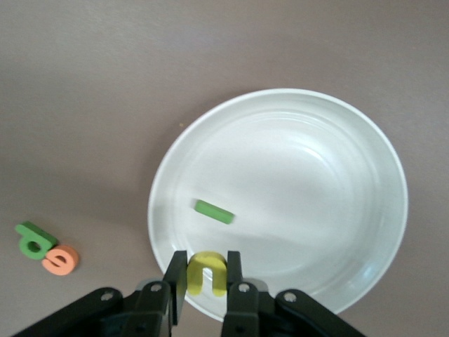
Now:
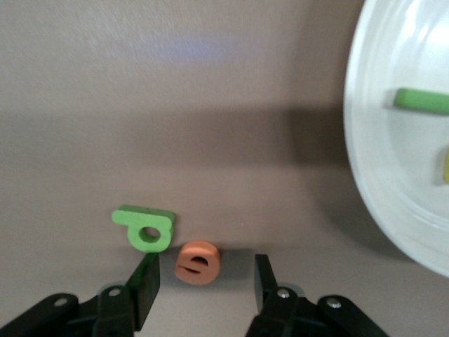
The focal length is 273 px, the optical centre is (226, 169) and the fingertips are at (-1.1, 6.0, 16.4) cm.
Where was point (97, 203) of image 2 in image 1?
[8, 216]
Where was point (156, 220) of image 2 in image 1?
[42, 240]
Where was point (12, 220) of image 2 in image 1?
out of view
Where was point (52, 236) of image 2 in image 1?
out of view
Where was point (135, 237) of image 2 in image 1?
[24, 244]
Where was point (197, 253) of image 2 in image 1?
[61, 254]
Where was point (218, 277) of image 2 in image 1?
[71, 272]
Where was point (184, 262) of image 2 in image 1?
[50, 257]
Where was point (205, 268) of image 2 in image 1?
[64, 264]
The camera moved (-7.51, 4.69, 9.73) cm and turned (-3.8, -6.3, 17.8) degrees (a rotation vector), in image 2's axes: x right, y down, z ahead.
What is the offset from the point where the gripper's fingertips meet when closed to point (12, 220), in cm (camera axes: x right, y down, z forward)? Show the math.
In image 1: out of view, so can't triangulate
Depth by eye: about 15.5 cm
Right of the camera = (x - centre x) * depth / focal length = (12 - 226) * 15.5 / 273 = -12.2 cm
Down from the camera = (y - centre y) * depth / focal length = (220 - 169) * 15.5 / 273 = 2.9 cm
From the fingertips = (right, down, depth) - fingertips = (-12.2, 2.9, 15.5) - (-1.1, 6.0, 16.4) = (-11.1, -3.1, -0.9) cm
Would the fingertips close on that exact spot? no
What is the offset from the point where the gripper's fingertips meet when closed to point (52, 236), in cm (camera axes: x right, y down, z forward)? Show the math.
In image 1: out of view, so can't triangulate
Depth by eye: about 15.8 cm
Right of the camera = (x - centre x) * depth / focal length = (52 - 226) * 15.8 / 273 = -10.1 cm
Down from the camera = (y - centre y) * depth / focal length = (236 - 169) * 15.8 / 273 = 3.9 cm
From the fingertips = (right, down, depth) - fingertips = (-10.1, 3.9, 15.8) - (-1.1, 6.0, 16.4) = (-9.0, -2.1, -0.6) cm
Would the fingertips close on that exact spot? no
